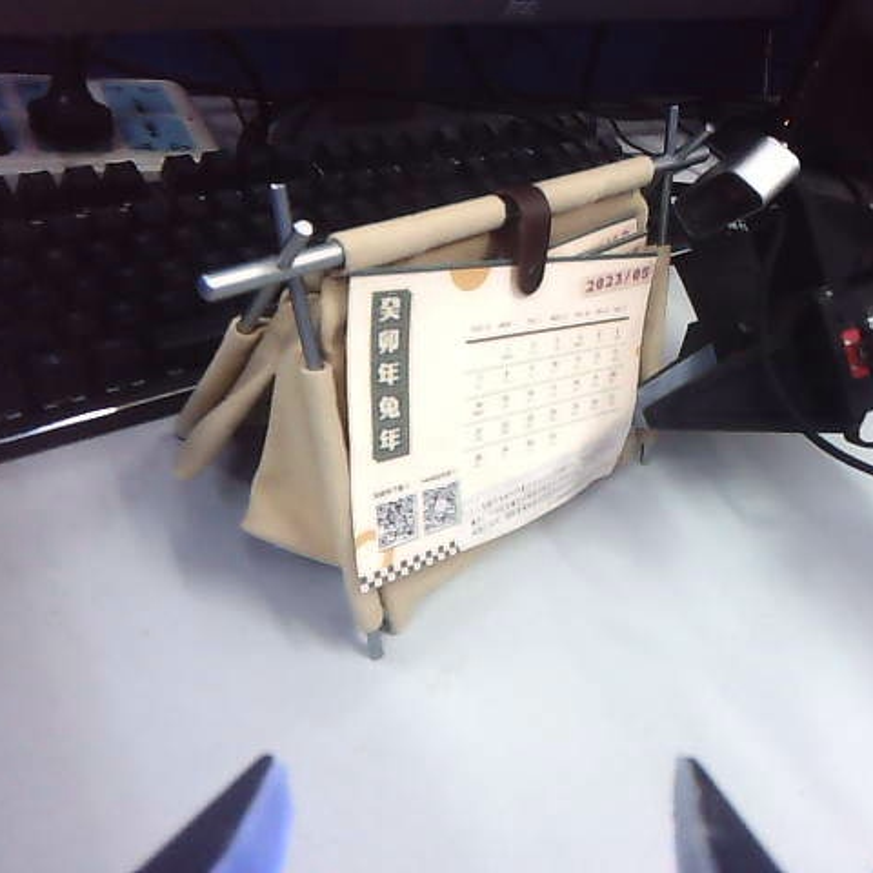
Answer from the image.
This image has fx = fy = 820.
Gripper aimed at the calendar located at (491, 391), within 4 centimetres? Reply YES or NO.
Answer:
NO
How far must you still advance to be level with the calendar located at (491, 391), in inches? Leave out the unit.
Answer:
8.8
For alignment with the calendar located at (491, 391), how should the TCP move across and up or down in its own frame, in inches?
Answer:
left: 0.7, down: 2.3
